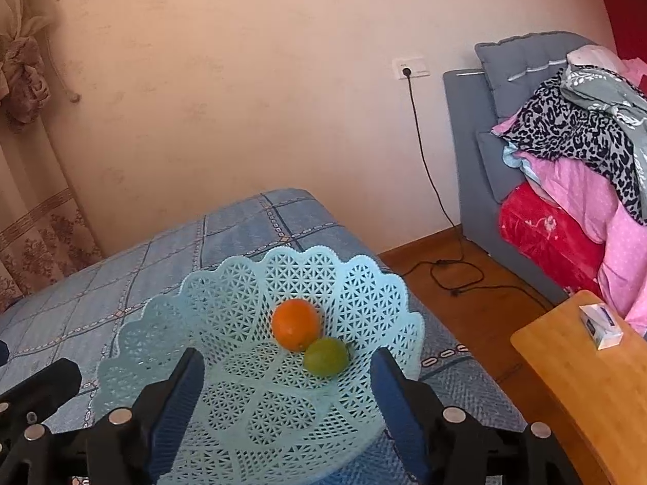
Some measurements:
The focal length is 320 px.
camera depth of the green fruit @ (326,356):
19.9 cm
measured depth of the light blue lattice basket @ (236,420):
19.9 cm
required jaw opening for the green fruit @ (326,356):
3.1 cm
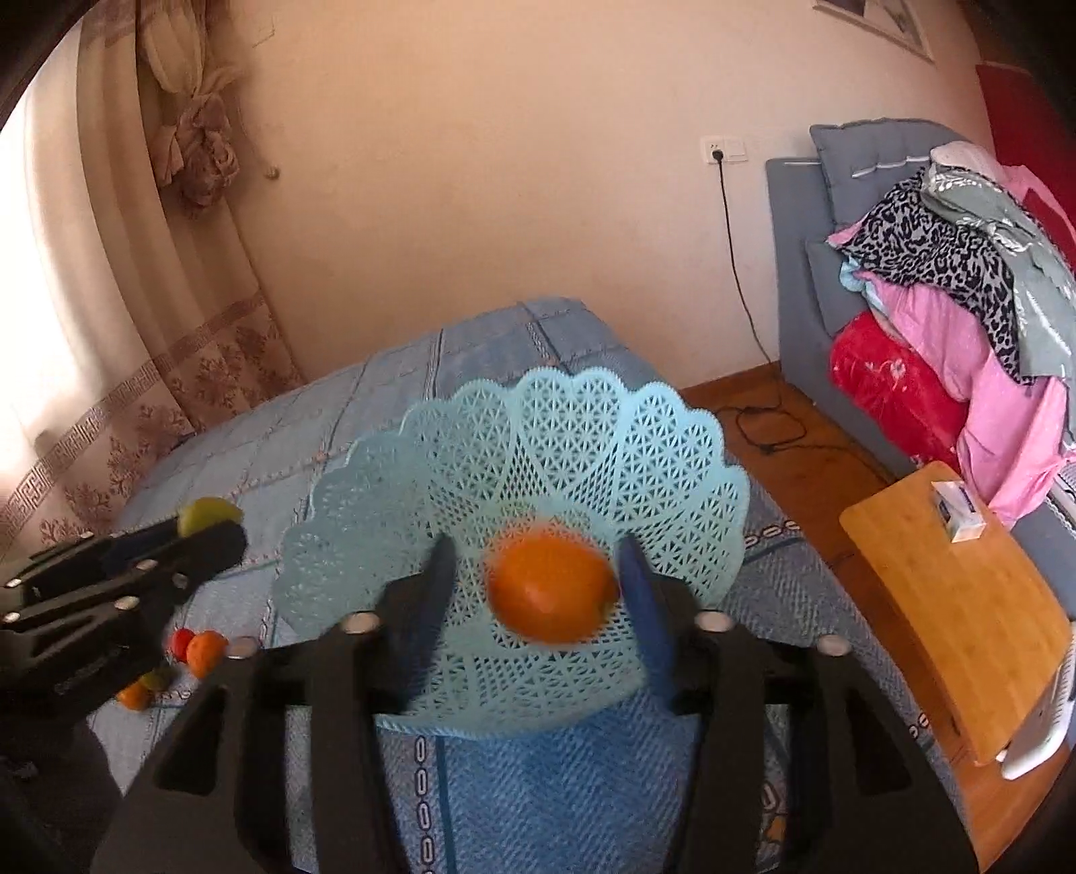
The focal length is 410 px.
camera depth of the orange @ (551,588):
9.8 cm
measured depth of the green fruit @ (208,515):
12.6 cm
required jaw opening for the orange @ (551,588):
3.5 cm
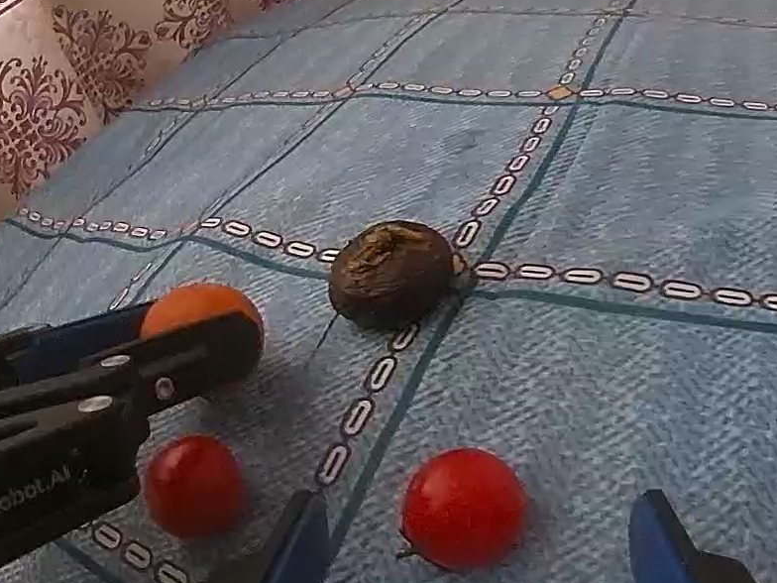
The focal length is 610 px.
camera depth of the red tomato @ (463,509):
12.6 cm
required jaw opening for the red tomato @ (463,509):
2.8 cm
